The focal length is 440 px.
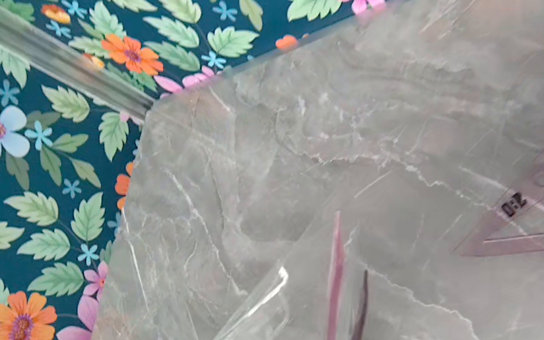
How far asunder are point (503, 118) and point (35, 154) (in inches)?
26.45

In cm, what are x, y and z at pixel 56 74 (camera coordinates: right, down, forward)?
(-33.5, -13.4, 76.3)

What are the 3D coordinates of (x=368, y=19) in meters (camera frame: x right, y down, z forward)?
(0.104, -0.143, 0.485)

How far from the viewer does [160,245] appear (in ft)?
2.02

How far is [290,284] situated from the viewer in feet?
1.38

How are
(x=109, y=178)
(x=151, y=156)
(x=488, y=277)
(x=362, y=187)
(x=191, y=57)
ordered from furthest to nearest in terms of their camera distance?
(x=109, y=178), (x=151, y=156), (x=191, y=57), (x=362, y=187), (x=488, y=277)

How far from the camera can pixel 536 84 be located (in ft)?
1.07

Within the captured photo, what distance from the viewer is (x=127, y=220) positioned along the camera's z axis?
71.3 cm

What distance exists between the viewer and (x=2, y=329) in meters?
0.66

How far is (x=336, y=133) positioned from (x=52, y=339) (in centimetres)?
56.0

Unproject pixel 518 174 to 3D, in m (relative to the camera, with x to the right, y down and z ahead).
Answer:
(0.178, 0.004, 0.308)

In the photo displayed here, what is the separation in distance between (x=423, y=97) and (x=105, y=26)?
0.47 metres

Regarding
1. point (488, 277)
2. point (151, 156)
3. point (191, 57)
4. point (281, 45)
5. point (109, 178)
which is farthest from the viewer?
point (109, 178)

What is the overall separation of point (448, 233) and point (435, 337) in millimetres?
75

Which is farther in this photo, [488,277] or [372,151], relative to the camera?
[372,151]

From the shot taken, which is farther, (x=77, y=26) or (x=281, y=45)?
(x=77, y=26)

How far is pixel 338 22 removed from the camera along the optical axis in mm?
526

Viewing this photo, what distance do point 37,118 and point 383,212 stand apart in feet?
1.95

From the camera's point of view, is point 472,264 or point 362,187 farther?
point 362,187

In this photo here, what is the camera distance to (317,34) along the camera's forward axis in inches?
21.57

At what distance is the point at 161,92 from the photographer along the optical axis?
80.9 centimetres

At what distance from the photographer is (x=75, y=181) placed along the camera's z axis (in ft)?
2.52

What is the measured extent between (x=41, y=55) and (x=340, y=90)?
0.49 m
